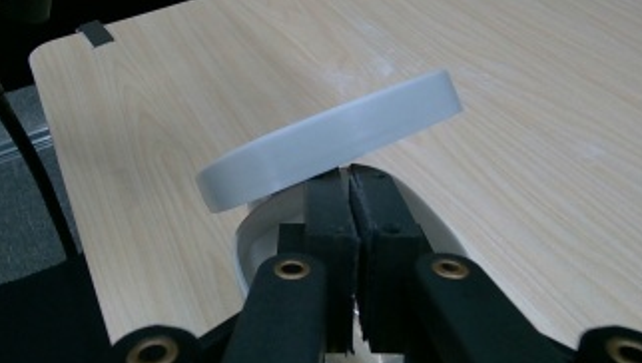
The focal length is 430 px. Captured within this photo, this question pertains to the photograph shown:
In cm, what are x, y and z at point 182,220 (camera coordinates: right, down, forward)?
(-9.1, 2.5, 28.1)

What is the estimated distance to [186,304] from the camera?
24.5 cm

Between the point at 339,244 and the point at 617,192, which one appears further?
the point at 617,192

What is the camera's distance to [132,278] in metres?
0.26

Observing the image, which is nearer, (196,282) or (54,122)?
(196,282)

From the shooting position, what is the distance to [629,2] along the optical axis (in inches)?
17.99

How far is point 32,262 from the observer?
944 millimetres

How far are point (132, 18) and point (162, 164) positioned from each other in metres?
0.21

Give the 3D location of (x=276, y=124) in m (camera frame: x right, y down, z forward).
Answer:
(-0.035, -0.044, 0.336)

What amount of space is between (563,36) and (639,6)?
0.11 meters

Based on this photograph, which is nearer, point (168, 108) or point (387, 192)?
point (387, 192)

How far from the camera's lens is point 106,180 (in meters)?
0.30

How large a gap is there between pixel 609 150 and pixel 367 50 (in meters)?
0.21

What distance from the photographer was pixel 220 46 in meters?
0.41

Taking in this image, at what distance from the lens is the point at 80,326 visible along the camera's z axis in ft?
0.97

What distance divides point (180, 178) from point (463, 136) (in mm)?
211

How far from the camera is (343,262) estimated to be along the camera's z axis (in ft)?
0.25

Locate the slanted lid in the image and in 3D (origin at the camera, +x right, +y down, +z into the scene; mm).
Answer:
(333,138), at (3, -9, 90)
